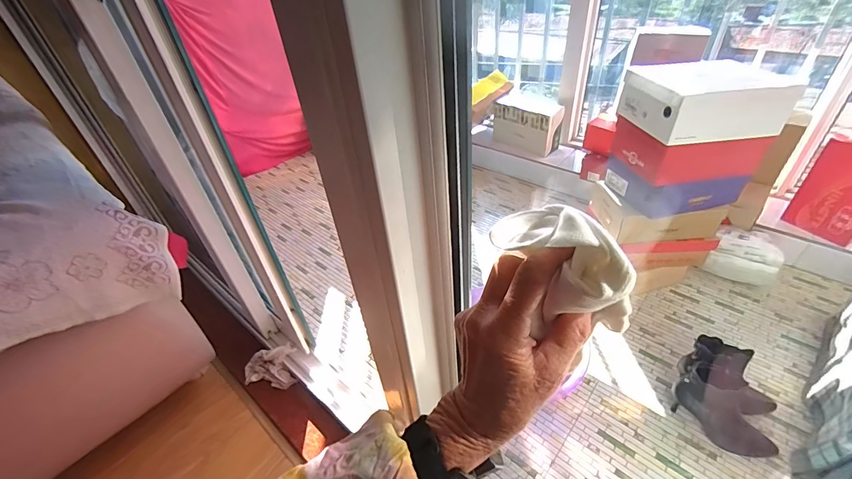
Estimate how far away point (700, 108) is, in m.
0.909
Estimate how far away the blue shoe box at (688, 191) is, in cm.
114.0
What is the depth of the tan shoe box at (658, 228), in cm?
120.2
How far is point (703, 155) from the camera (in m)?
1.002
